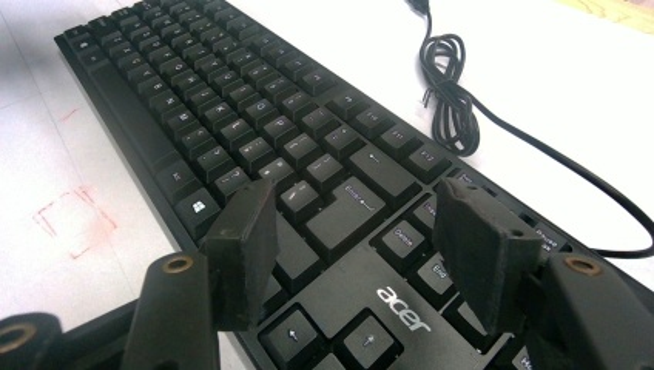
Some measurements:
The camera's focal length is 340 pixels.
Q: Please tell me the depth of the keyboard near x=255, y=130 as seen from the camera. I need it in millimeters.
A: 185
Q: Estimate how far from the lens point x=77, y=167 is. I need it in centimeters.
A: 19.7
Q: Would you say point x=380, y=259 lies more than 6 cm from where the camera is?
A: yes
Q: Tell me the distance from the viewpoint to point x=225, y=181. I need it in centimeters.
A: 16.0
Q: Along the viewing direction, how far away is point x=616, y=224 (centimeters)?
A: 16.2
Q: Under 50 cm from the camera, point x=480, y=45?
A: yes
